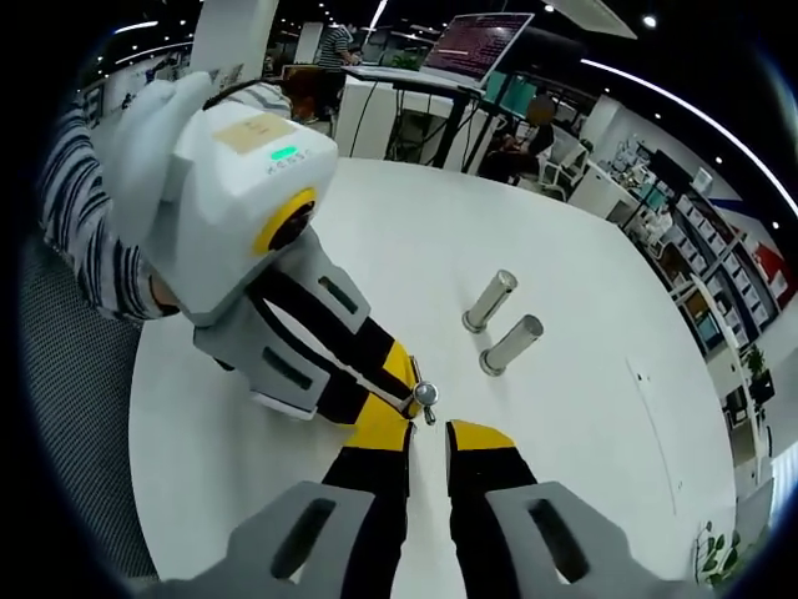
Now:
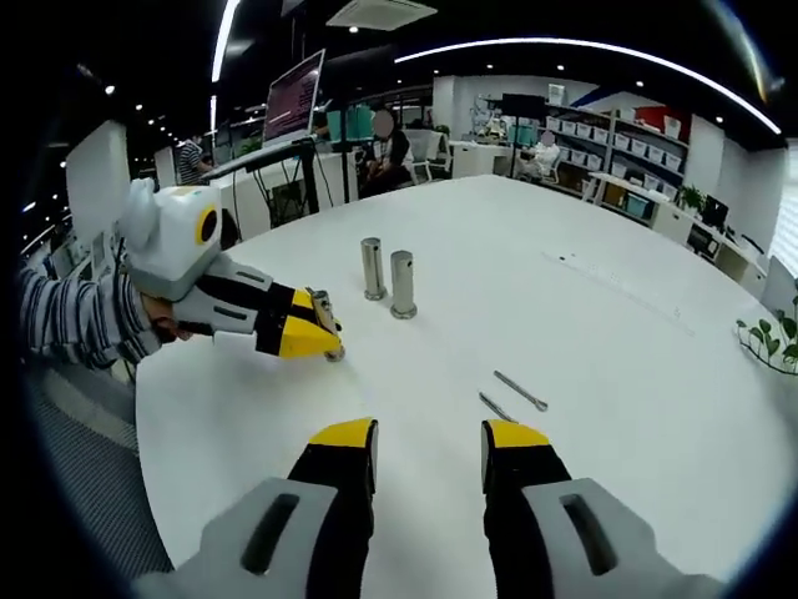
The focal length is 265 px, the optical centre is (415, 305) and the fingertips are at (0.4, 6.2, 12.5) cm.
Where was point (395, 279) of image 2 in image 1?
[509, 337]
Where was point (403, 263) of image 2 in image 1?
[527, 330]
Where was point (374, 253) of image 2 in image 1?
[503, 294]
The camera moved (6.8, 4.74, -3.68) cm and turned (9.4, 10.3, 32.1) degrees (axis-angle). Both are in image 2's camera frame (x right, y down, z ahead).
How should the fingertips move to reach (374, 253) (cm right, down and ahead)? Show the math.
Match in image 1: (503, 294)
Lens distortion: small
With the camera's turn undone = (503, 294) rotated by (-9.4, -10.3, -32.1) degrees = (448, 305)
Disparity in x = 448 - 374 = 74 px
Pixels from centre = 448 - 415 = 33 px
Depth = (focal length * move right - pixels from centre * move ahead) / disparity = (265 * 6.8 - 33 * (-3.68)) / 74 = (1802 - (-121.44)) / 74 = 1923.44 / 74 = 26.0 cm
Right of the camera = (x - centre x) * depth / focal length = (374 - 415) * 26.0 / 265 = -4.0 cm
Down from the camera = (y - centre y) * depth / focal length = (253 - 305) * 26.0 / 265 = -5.1 cm
Offset = (right, down, depth) - fingertips = (-4.0, -5.1, 26.0) - (0.4, 6.2, 12.5) = (-4.4, -11.3, 13.5) cm
Would closing now pinch that exact spot? no
